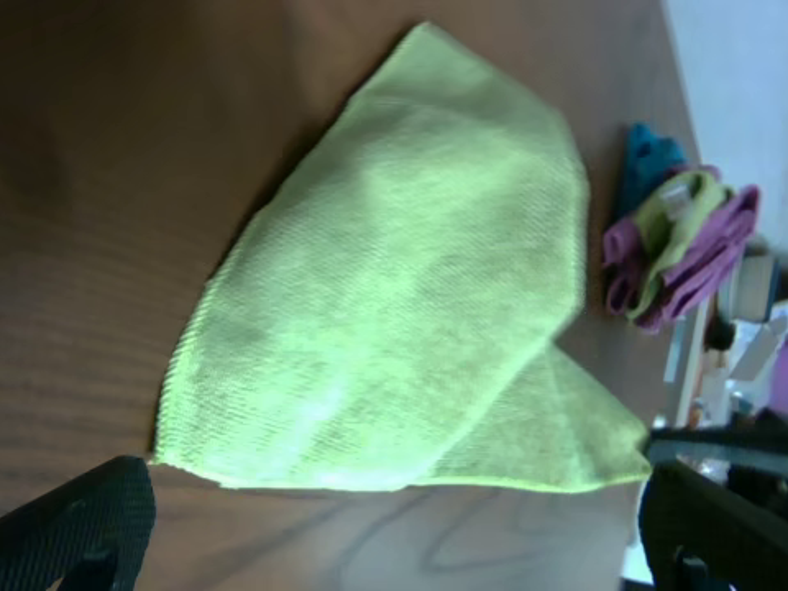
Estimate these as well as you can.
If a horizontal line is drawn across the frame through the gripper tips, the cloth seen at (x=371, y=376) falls above it.
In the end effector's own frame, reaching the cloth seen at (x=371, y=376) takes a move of 7 millimeters left, 53 millimeters down and 111 millimeters forward.
